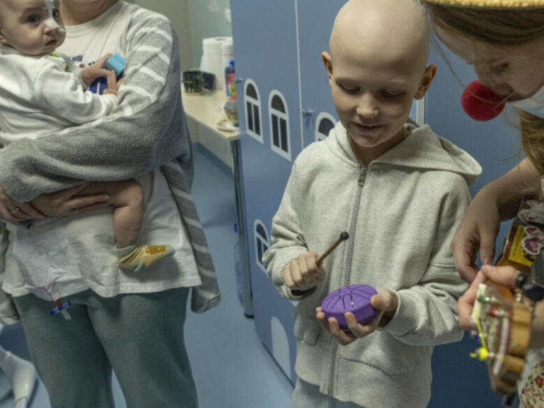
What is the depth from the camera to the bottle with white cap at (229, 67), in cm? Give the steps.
Opposite edges: (226, 38), (229, 98)
Real span parallel to the image plane ≈ 31.6 cm
Span in pixels = √((229 - 226)² + (98 - 38)²) = 60 px
Focal length ≈ 560 px
Distance from the camera = focal length · real span / span in pixels = 560 · 31.6 / 60 = 294.9 cm
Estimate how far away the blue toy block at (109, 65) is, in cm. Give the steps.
Opposite edges: (120, 55), (97, 93)
Real span parallel to the image plane ≈ 10.4 cm
Span in pixels = √((120 - 97)² + (93 - 55)²) = 44 px
Distance from the camera = focal length · real span / span in pixels = 560 · 10.4 / 44 = 132.4 cm
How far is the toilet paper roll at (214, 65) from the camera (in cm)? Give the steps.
Opposite edges: (222, 36), (217, 88)
Real span parallel to the image plane ≈ 30.5 cm
Span in pixels = √((222 - 217)² + (88 - 36)²) = 52 px
Distance from the camera = focal length · real span / span in pixels = 560 · 30.5 / 52 = 328.5 cm
